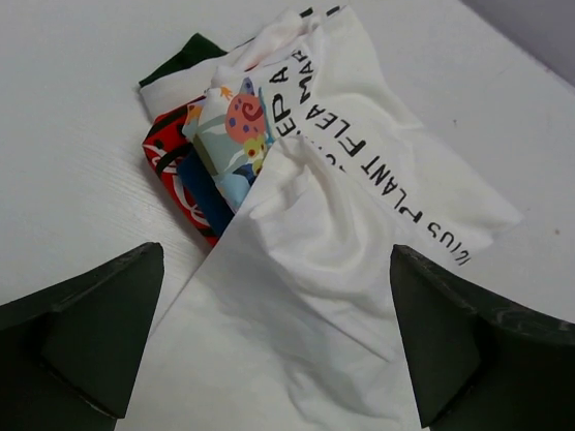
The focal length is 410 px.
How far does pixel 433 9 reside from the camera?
50.9 cm

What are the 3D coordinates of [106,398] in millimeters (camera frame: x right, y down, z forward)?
(-47, 48, 106)

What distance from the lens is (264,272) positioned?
31.0 centimetres

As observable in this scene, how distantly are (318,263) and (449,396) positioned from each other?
19.0 cm

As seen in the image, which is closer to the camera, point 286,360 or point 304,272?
point 304,272

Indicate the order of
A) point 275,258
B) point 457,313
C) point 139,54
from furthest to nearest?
point 139,54
point 275,258
point 457,313

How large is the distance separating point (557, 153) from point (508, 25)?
0.631 feet

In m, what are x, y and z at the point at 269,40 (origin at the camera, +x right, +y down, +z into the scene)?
(-0.016, -0.159, 0.365)

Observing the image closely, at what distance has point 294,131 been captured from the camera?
1.071 ft

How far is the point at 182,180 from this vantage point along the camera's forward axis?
12.17 inches

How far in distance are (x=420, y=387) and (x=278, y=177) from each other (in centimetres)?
18.7

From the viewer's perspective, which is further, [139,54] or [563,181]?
[563,181]

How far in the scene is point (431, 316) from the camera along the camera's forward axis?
0.105 meters

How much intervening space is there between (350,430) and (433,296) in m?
0.335

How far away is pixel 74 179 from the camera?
0.333 meters

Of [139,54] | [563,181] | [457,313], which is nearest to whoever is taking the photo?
[457,313]

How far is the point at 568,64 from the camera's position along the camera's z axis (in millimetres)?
574

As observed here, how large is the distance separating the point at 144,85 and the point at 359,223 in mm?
221

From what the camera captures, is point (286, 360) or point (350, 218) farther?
point (286, 360)

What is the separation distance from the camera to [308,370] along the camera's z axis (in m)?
0.377

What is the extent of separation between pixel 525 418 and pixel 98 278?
0.098 m

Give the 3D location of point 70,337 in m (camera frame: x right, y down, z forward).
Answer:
(-0.048, 0.027, 0.089)

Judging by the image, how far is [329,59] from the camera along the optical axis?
34.5cm
